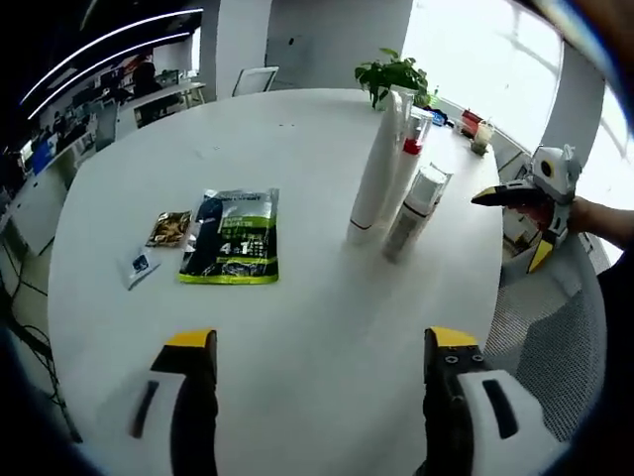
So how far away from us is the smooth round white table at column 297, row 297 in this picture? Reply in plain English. Estimated at 205 mm.
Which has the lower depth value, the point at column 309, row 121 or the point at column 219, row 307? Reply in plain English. The point at column 219, row 307 is nearer the lens.
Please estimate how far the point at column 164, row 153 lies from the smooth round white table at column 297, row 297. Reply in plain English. I'd say 491 mm.
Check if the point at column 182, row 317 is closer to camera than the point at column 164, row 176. Yep.
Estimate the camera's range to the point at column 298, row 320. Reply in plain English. Maybe 189 mm.
